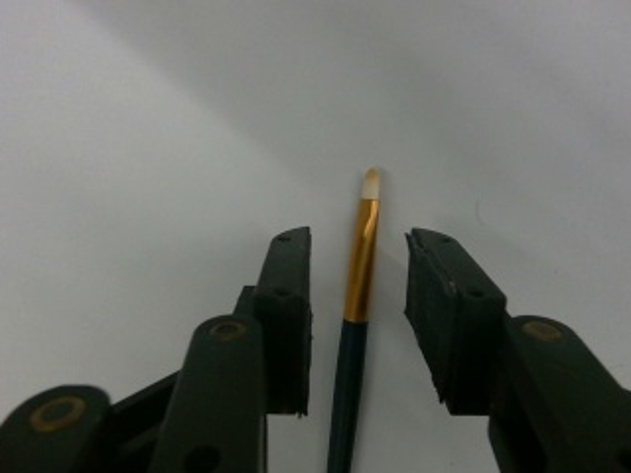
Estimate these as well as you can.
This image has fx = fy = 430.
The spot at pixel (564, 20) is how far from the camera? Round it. Roughly 12 centimeters from the viewpoint.
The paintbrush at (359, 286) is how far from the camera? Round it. Roughly 12 centimeters from the viewpoint.
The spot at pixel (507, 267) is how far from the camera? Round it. Roughly 13 centimeters from the viewpoint.
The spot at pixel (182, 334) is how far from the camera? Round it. Roughly 13 centimeters from the viewpoint.
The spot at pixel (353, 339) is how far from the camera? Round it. Roughly 12 centimeters from the viewpoint.
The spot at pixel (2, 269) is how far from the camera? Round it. Roughly 13 centimeters from the viewpoint.
